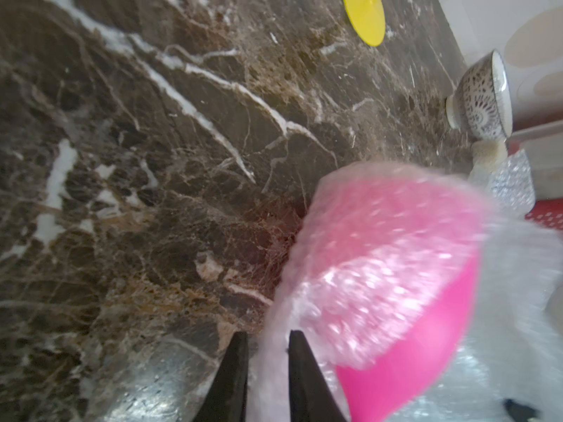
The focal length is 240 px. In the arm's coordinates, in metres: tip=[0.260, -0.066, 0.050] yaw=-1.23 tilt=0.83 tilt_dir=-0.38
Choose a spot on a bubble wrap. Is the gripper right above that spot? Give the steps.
Bubble wrap: at (507, 183)
Going straight down, the gripper lands at: (221, 317)
Gap right in the image ≈ 0.388 m
Gap up in the image ≈ 0.111 m
Image right, in the arm's axes = (cos(yaw), sin(yaw)) = (cos(-1.23), sin(-1.23)) = (0.334, -0.942)
Image up, in the arm's axes = (-sin(yaw), cos(yaw)) = (0.942, 0.334)
Move = gap right × image right + gap up × image up = 0.388 × (0.334, -0.942) + 0.111 × (0.942, 0.334) = (0.234, -0.328) m
New position = tip + move = (0.260, -0.066) + (0.234, -0.328) = (0.494, -0.394) m
Distance to move = √(0.234² + (-0.328)²) = 0.403 m
Lined up (within 0.02 m)? 0.403 ≥ 0.02, so no
